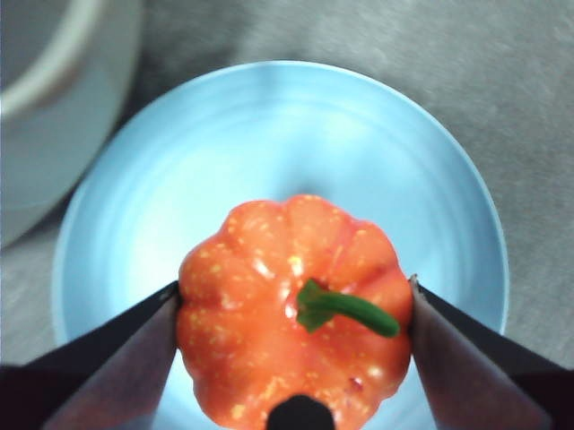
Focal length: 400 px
Would you say the plate @ x=277, y=142 is behind the spot at x=170, y=309, depth-wise, from the camera's view? (yes/no)
Answer:
Yes
Work out how far the pumpkin @ x=292, y=313 is from the camera's viewpoint. Measure in centimeters. Number only.
Answer:
10.6
Estimate the true distance between the plate @ x=277, y=142 and the stem @ x=345, y=306. Measure in centimeters. Number only.
Answer:
13.0
What depth would a depth sensor at the camera report for the spot at x=10, y=30? Measure in centimeters. Number only.
Answer:
20.8
checking depth order, the spot at x=81, y=193 or the spot at x=147, y=313 nearer the camera?
Answer:
spot at x=147, y=313
How far off is the stem @ x=345, y=306 from whoever took this picture? Measure in centimeters. Number only.
Answer:
9.6
In this picture, how far from the camera is the spot at x=436, y=47? Measure in centimeters. Number only.
Answer:
22.3
The spot at x=305, y=187: less than 40 centimeters from camera? (yes/no)
Answer:
Yes
